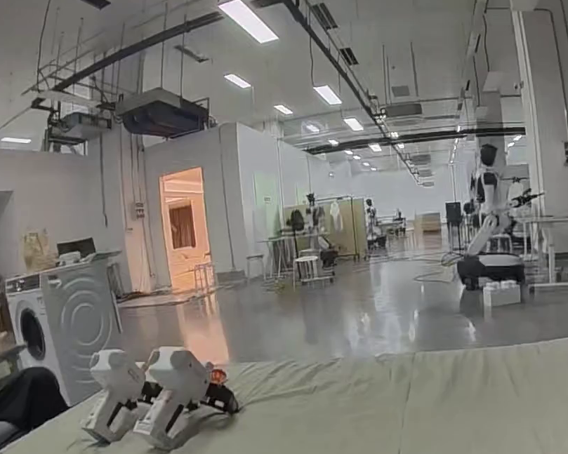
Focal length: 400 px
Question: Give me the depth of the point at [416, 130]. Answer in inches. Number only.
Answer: 280.1

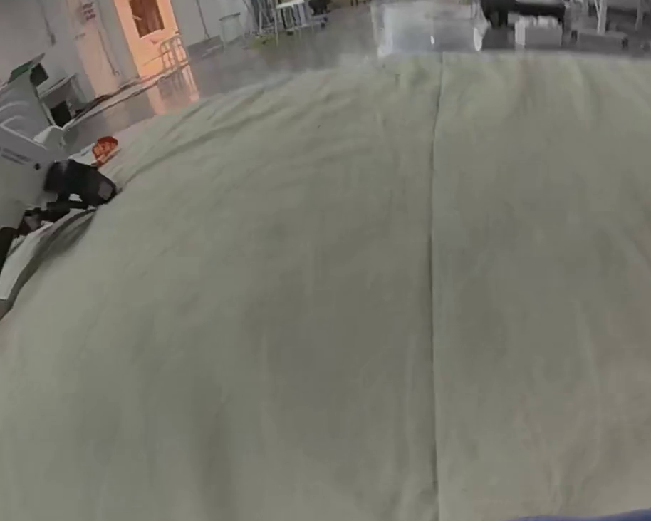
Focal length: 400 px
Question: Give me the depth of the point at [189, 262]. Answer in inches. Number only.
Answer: 10.2

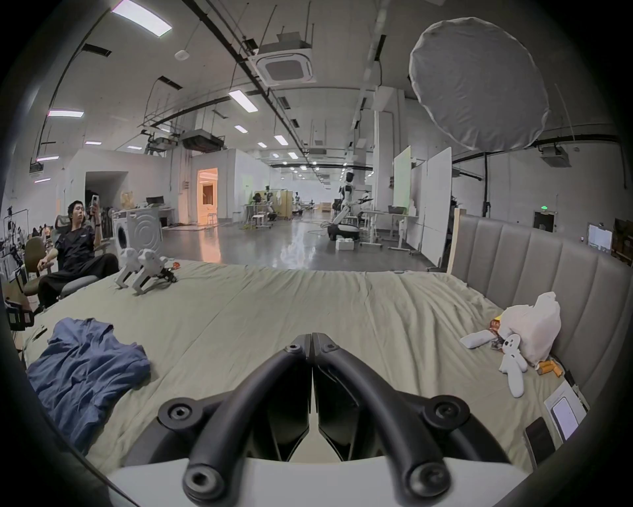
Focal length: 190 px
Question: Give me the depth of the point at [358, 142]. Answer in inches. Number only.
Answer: 238.9

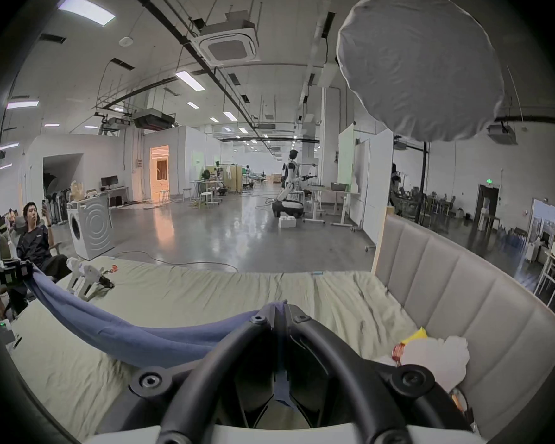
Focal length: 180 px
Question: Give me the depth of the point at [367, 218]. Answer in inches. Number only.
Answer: 114.2

